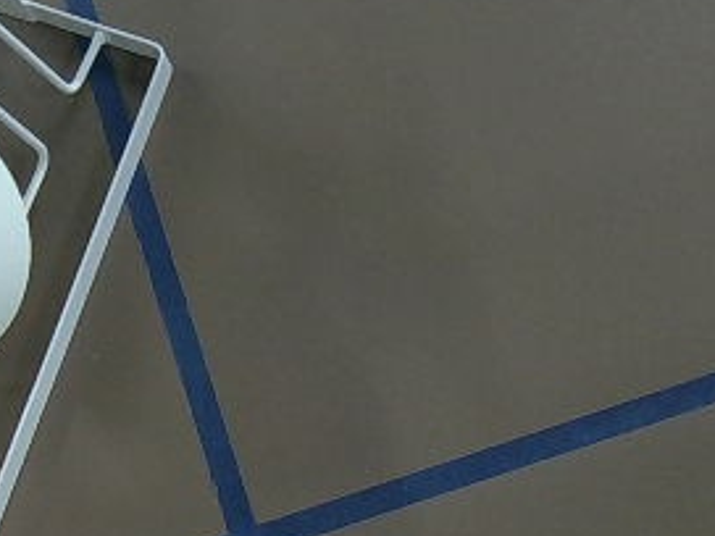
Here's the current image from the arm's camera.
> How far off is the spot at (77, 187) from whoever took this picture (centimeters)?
about 44.2 cm
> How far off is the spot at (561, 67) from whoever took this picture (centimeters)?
about 44.0 cm
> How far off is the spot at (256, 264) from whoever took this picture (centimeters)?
about 43.1 cm
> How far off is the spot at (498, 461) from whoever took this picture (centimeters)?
about 40.9 cm
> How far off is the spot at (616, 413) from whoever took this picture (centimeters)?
about 41.0 cm
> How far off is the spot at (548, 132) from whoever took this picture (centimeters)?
about 43.5 cm
